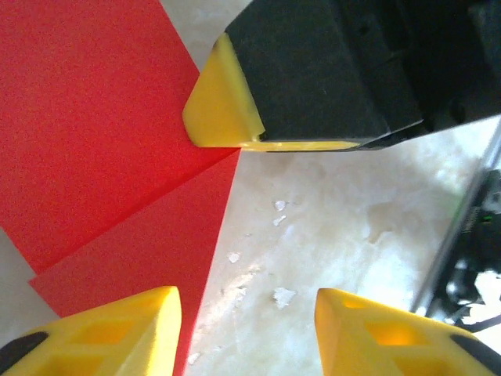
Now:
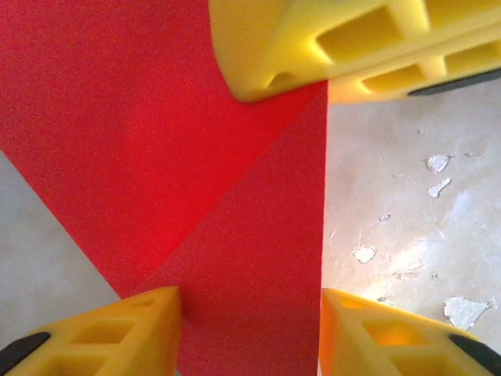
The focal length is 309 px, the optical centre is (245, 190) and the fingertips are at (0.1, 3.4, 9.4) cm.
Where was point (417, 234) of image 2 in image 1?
[265, 247]
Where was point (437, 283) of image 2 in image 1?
[272, 279]
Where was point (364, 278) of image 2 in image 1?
[232, 273]
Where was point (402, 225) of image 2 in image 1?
[257, 241]
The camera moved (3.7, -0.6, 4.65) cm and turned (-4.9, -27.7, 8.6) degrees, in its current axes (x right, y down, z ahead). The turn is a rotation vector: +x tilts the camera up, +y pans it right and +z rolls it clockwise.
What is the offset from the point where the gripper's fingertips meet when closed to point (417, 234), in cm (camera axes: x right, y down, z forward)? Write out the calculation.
Same point in image 1: (265, 247)
Lens distortion: small
Without the rotation = (265, 247) rotated by (4.9, 27.7, -8.6) degrees = (440, 210)
Parallax in y = 210 - 234 = -24 px
Pixels from centre = 210 - 190 = 20 px
Depth = (focal length * move down - pixels from centre * move ahead) / parallax = (309 * (-0.6) - 20 * 4.65) / (-24) = (-185.4 - 93) / (-24) = -278.4 / (-24) = 11.6 cm
Right of the camera = (x - centre x) * depth / focal length = (417 - 245) * 11.6 / 309 = 6.5 cm
Down from the camera = (y - centre y) * depth / focal length = (234 - 190) * 11.6 / 309 = 1.7 cm
From the fingertips = (right, down, depth) - fingertips = (6.5, 1.7, 11.6) - (0.1, 3.4, 9.4) = (6.4, -1.7, 2.2) cm
Between the fingers? no
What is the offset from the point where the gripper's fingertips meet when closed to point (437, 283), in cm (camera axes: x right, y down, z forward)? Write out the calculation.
Same point in image 1: (272, 279)
Lens distortion: small
Without the rotation = (272, 279) rotated by (4.9, 27.7, -8.6) degrees = (455, 246)
Parallax in y = 246 - 283 = -37 px
Pixels from centre = 246 - 190 = 56 px
Depth = (focal length * move down - pixels from centre * move ahead) / parallax = (309 * (-0.6) - 56 * 4.65) / (-37) = (-185.4 - 260.4) / (-37) = -445.8 / (-37) = 12.0 cm
Right of the camera: about 7.6 cm
Down from the camera: about 3.7 cm
From the fingertips = (right, down, depth) - fingertips = (7.6, 3.7, 12.0) - (0.1, 3.4, 9.4) = (7.5, 0.3, 2.6) cm
Between the fingers? no
